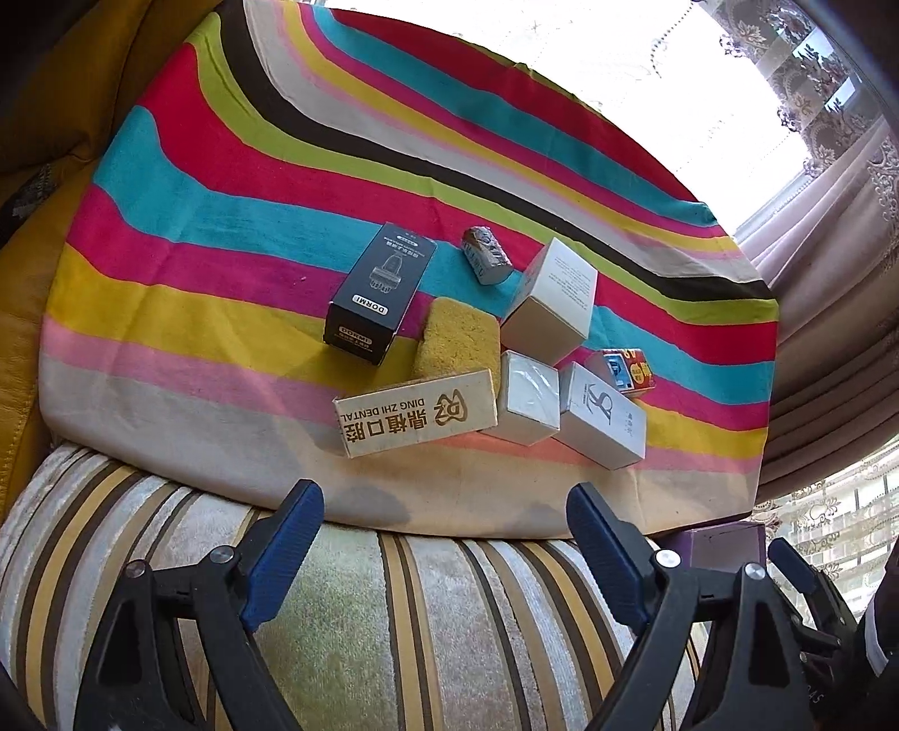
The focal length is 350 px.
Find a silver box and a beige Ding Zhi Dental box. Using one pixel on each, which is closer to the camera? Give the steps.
Silver box: at (529, 402), depth ~ 19.5 cm
Beige Ding Zhi Dental box: at (416, 414), depth ~ 16.7 cm
Depths: 16.7 < 19.5
Closer to the camera: beige Ding Zhi Dental box
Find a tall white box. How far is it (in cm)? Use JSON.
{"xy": [554, 301], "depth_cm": 21.8}
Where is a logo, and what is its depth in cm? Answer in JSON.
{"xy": [604, 416], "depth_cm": 21.6}
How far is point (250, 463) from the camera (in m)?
0.153
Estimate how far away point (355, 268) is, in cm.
18.1
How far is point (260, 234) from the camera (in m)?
0.210
